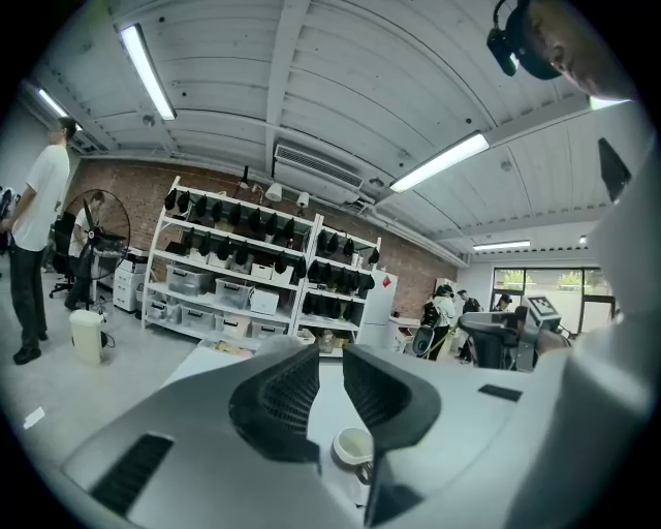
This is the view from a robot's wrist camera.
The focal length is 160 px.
1. Tell me how much more distant the spot at (232, 303) is than the spot at (209, 350). Answer in cm. Return JSON.
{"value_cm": 125}
2. How far back from the lens is the spot at (336, 404)? Answer in cm. Return JSON.
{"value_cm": 43}
3. Find the distance between the spot at (293, 152) and the spot at (315, 199). Answer in cm. Return JSON.
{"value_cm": 104}
4. Is the spot at (315, 199) nearer than 410cm to the camera or not? Return JSON.
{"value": true}
5. How far into the scene is the spot at (437, 251), counting from the camera? Answer in cm. Return JSON.
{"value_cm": 374}
6. Do you think the spot at (385, 289) or the spot at (293, 152) is closer to the camera? Return JSON.
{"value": "spot at (293, 152)"}
7. Please give distance of the spot at (437, 251) from the spot at (336, 404). Answer in cm. Return JSON.
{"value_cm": 444}
8. How far apart, point to point, are the spot at (209, 350) and the spot at (385, 289)? Answer in cm. Return JSON.
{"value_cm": 255}
